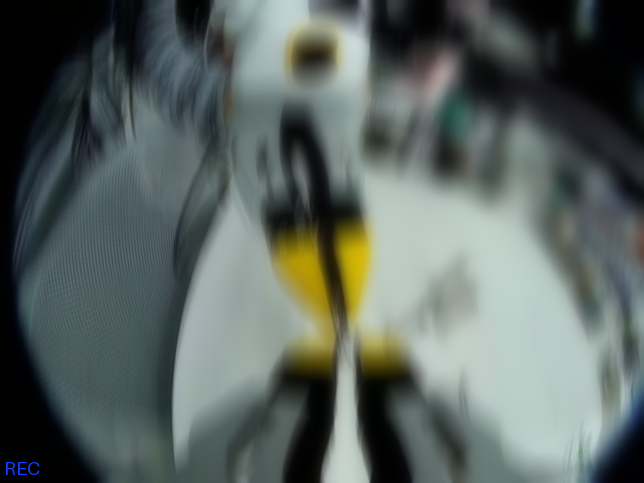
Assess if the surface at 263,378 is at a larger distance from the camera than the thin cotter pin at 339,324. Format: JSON {"estimate": true}
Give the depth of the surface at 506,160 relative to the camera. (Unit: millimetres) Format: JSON {"estimate_mm": 2797}
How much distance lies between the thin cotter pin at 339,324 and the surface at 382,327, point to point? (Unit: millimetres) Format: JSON {"estimate_mm": 131}
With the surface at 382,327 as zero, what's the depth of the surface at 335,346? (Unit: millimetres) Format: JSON {"estimate_mm": -114}
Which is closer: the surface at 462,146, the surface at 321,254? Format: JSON {"estimate": "surface at 321,254"}
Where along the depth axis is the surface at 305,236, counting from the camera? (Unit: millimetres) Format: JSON {"estimate_mm": 99}
